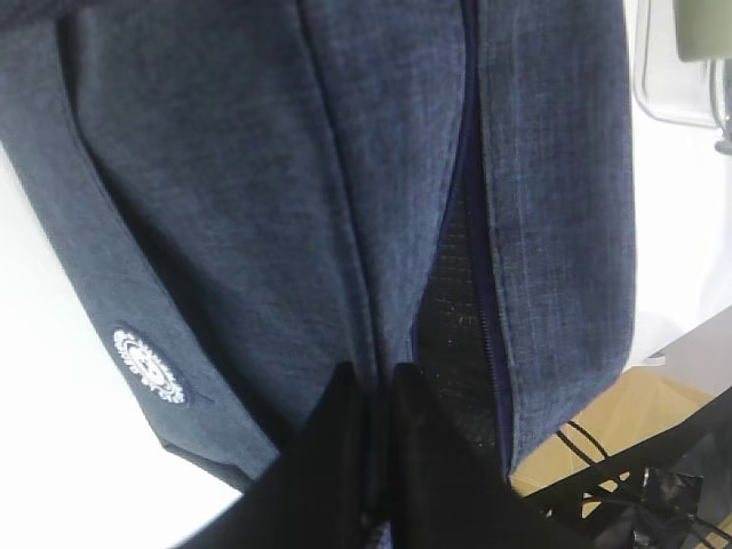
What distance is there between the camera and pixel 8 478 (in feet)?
0.885

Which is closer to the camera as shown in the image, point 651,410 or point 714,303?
point 714,303

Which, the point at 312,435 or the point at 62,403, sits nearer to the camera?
the point at 312,435

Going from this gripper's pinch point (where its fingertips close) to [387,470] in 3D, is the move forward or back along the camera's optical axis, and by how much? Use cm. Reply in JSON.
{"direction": "back", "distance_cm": 2.3}

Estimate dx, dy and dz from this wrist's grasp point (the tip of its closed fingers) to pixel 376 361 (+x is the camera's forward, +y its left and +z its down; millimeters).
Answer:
(-12, 0, -11)

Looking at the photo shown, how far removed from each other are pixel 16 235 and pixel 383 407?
0.229 metres

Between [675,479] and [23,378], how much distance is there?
20.65 inches

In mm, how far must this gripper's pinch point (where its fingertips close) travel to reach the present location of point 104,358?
212

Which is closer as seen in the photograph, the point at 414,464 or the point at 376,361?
the point at 414,464

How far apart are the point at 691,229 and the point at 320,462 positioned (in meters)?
0.538

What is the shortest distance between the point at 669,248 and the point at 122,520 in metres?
0.473

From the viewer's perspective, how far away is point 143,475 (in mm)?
302

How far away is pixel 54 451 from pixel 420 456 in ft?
0.862

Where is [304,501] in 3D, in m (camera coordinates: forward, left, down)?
(0.070, 0.008, 0.031)

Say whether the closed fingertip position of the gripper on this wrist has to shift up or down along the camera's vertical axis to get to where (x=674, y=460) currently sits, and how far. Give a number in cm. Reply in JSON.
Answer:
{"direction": "down", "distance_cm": 15.3}

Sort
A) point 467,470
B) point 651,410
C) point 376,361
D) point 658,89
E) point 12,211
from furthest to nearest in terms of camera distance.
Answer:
point 651,410, point 658,89, point 12,211, point 376,361, point 467,470

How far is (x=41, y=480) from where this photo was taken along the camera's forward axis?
10.92 inches

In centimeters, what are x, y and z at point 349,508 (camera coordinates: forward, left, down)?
(6.9, 0.2, 3.1)

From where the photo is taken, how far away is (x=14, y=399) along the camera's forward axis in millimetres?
266

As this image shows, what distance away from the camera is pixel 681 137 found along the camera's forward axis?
0.490 meters

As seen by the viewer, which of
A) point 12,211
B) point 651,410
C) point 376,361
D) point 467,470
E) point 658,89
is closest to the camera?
point 467,470

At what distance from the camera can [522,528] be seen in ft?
0.211

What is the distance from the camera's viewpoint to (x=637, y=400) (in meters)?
1.932

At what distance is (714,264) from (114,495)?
543 mm

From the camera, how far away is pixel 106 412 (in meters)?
0.288

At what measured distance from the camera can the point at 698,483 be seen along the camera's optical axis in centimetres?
51.4

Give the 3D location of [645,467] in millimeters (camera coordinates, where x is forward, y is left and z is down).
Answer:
(525, -258, 195)
